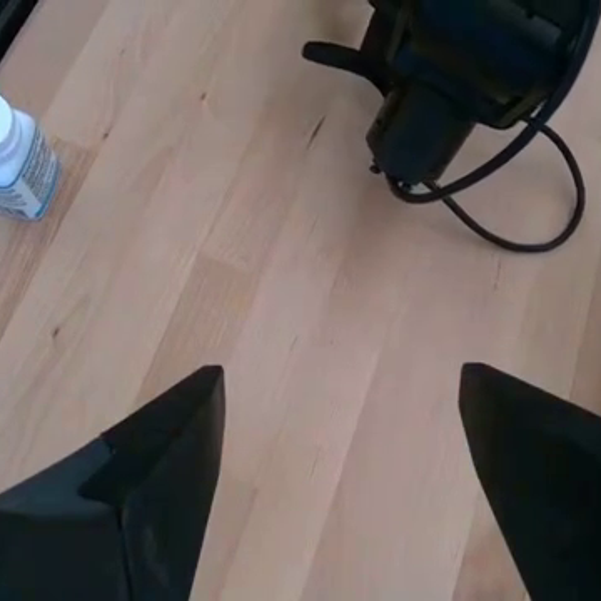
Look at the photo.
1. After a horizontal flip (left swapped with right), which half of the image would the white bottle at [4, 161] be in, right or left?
right
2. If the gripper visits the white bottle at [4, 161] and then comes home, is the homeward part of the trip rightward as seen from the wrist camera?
yes
